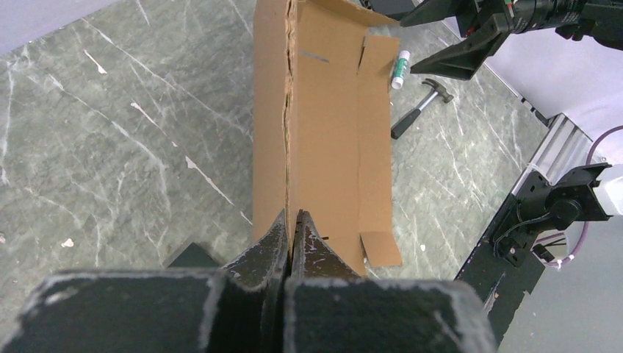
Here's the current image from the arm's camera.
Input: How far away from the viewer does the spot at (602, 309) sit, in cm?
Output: Roughly 57.3 cm
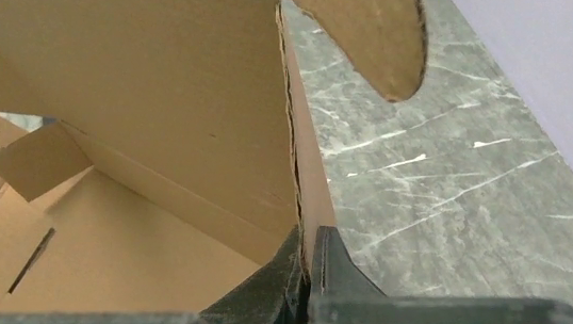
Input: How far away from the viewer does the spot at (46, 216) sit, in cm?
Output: Roughly 42.5 cm
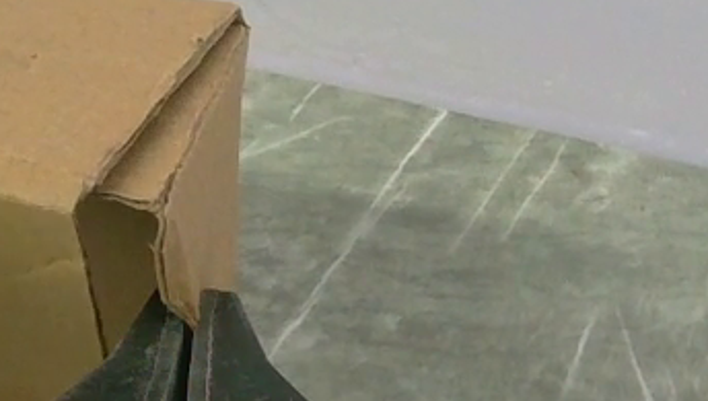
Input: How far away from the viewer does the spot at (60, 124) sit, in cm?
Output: Roughly 11.6 cm
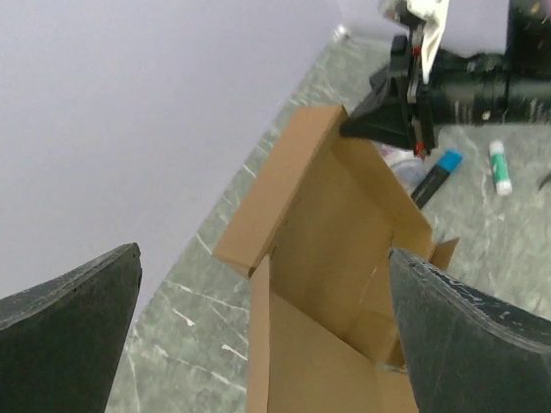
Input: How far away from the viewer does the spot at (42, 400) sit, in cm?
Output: Roughly 8.9 cm
